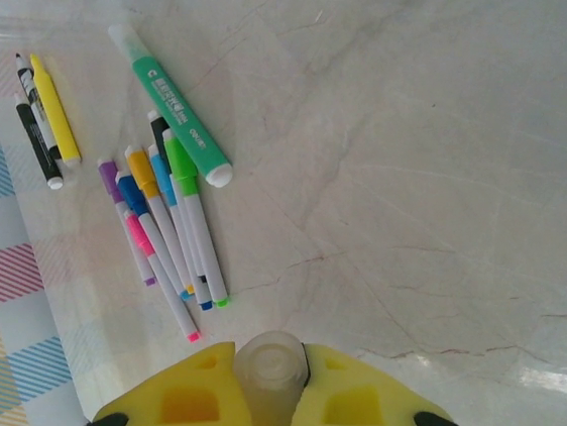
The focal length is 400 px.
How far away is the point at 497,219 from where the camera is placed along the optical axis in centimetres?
13.0

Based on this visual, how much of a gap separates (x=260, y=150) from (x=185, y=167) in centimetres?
6.0

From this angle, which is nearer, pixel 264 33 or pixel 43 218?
pixel 264 33

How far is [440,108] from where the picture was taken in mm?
134

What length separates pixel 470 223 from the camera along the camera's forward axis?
0.447ft

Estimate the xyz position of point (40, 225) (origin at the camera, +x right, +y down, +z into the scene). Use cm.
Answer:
(-35.3, 1.8, 55.6)

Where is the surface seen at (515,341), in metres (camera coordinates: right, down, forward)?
(0.077, 0.043, 0.135)

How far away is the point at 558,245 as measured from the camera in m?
0.120

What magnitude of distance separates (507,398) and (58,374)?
74.8 centimetres

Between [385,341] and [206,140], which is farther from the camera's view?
[206,140]

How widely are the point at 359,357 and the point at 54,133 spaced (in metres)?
0.348

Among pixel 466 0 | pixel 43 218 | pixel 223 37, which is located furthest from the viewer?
pixel 43 218

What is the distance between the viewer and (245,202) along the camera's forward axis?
21.7cm

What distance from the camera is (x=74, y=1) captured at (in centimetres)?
30.8

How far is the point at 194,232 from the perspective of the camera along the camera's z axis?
243 mm

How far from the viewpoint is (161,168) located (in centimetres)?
25.2

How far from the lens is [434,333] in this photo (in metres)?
0.155

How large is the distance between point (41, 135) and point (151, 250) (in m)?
0.243

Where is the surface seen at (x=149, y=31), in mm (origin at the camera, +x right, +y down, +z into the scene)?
(-83, -113, 243)

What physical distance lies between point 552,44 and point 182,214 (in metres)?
0.200

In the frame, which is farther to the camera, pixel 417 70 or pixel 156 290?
pixel 156 290

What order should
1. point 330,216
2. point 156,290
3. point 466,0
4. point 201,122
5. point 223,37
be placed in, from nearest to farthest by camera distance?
1. point 466,0
2. point 330,216
3. point 223,37
4. point 201,122
5. point 156,290

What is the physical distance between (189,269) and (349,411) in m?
0.205
